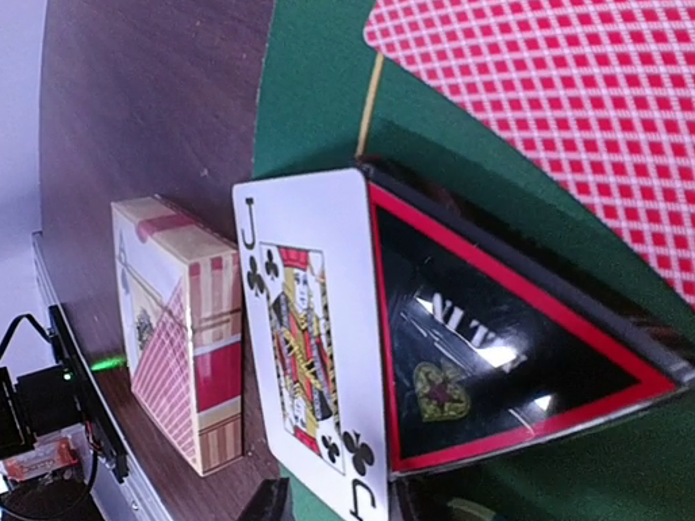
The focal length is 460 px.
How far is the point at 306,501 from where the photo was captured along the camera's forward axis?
0.455 ft

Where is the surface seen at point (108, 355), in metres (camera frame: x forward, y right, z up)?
(0.293, -0.170, -0.068)

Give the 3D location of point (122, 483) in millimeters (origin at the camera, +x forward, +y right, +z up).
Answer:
(370, -216, -216)

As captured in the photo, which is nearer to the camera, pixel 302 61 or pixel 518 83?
pixel 518 83

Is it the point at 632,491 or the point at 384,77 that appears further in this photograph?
the point at 384,77

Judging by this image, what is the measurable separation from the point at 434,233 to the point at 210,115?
0.094 metres

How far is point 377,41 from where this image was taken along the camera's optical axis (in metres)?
0.082

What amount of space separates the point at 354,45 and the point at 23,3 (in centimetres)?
42.4

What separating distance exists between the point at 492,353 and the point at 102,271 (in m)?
0.259

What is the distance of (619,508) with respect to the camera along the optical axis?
6.5cm

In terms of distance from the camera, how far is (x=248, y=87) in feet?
0.388

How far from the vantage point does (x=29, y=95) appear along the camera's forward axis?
0.369 m

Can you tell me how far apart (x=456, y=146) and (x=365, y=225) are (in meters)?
0.021

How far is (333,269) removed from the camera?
0.303ft

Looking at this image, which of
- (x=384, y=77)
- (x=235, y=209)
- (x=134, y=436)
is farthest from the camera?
(x=134, y=436)

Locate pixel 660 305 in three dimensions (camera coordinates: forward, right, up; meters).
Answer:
(0.057, 0.047, -0.007)

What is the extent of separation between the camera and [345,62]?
0.090m

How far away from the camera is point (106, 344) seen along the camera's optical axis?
291mm

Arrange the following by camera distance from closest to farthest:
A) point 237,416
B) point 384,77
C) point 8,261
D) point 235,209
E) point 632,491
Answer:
1. point 632,491
2. point 384,77
3. point 235,209
4. point 237,416
5. point 8,261

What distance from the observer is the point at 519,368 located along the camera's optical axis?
65mm

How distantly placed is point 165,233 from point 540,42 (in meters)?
0.119

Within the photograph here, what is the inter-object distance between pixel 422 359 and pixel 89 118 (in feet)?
0.797

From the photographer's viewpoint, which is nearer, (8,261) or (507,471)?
(507,471)
